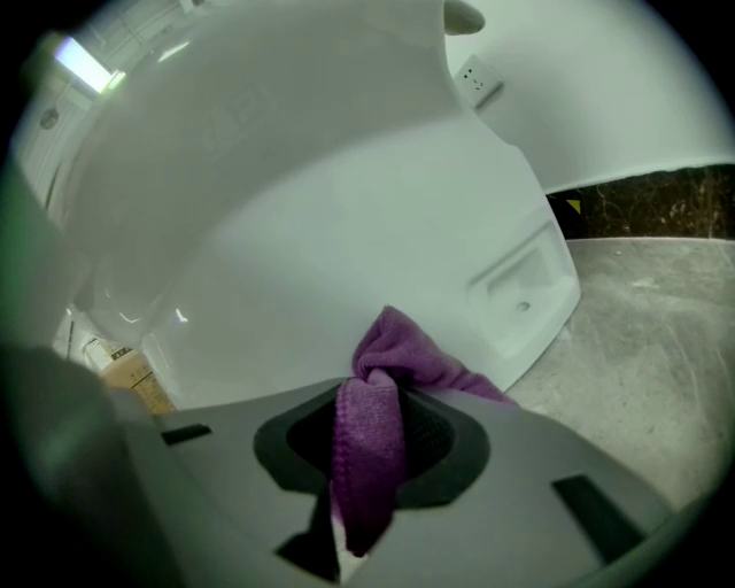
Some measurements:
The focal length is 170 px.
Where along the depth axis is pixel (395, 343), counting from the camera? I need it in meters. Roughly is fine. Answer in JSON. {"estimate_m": 0.10}
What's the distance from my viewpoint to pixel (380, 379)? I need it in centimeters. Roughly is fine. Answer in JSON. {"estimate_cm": 9}
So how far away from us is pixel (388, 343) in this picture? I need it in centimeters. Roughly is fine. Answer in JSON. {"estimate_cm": 10}
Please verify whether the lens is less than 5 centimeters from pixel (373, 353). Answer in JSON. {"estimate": false}
